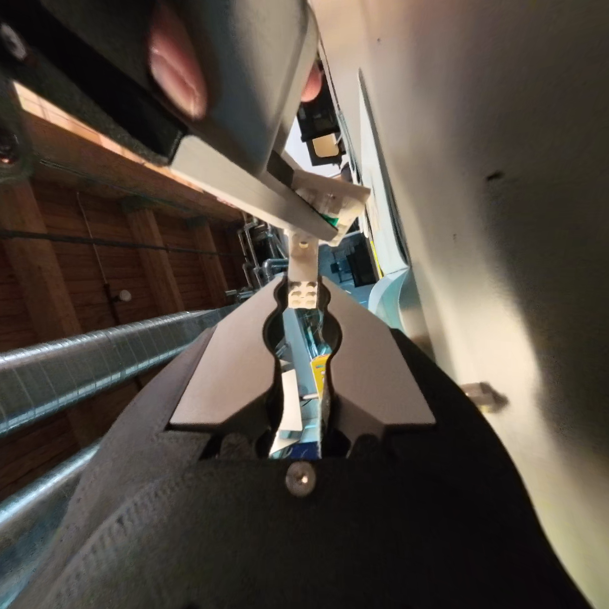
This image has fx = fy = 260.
checking depth order, the assembly at (x=332, y=204) or point (x=52, y=524) nearer the camera? The assembly at (x=332, y=204).
Give me the range from the camera to point (x=188, y=337). In m, please. 2.88 meters.
What depth would a depth sensor at the camera report for point (x=324, y=101) in m? 1.78 meters.
What depth would a depth sensor at the camera report for point (x=216, y=51) in m? 0.07 meters.
